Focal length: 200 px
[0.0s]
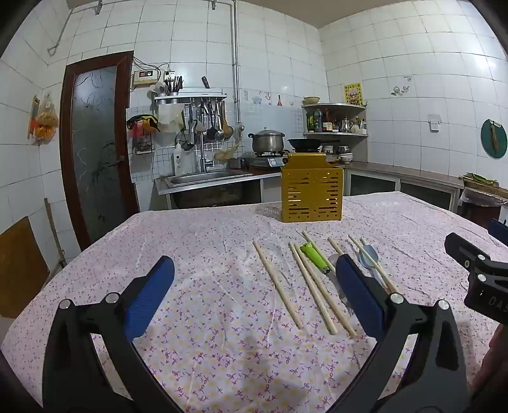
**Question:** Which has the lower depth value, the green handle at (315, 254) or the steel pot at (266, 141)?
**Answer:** It looks like the green handle is nearer.

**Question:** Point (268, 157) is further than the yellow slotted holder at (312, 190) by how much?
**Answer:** Estimated 0.88 m.

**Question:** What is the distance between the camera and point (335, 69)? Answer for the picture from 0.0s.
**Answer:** Point (335, 69) sits about 1.94 m away.

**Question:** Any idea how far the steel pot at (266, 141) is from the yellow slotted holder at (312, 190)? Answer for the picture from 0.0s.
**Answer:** roughly 1.06 m

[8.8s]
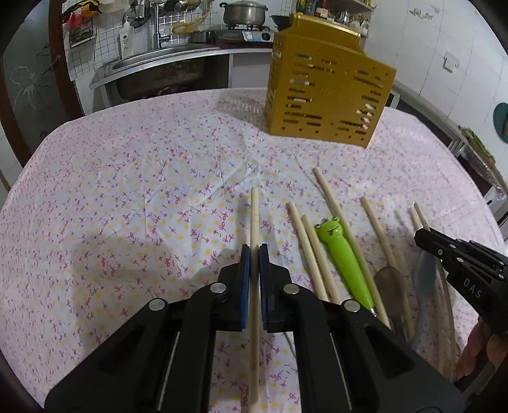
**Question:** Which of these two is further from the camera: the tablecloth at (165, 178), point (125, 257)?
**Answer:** The tablecloth at (165, 178), I'd say.

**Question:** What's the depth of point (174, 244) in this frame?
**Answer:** It's about 0.14 m away.

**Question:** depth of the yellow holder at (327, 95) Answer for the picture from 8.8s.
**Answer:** About 0.20 m from the camera.

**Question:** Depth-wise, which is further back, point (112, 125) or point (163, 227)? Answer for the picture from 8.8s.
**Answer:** Point (112, 125) sits farther back.

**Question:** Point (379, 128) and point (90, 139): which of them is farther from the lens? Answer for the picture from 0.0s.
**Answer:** Point (379, 128) is the more distant one.

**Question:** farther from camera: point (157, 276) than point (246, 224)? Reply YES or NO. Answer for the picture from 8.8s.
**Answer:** NO

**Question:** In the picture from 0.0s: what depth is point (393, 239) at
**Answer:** Maybe 0.33 m.

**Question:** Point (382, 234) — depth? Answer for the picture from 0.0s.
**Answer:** Close to 0.36 m.

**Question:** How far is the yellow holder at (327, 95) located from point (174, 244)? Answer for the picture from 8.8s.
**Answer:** Estimated: 0.22 m.

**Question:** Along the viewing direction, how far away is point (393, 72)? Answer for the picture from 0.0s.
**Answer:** 1.33 m from the camera.

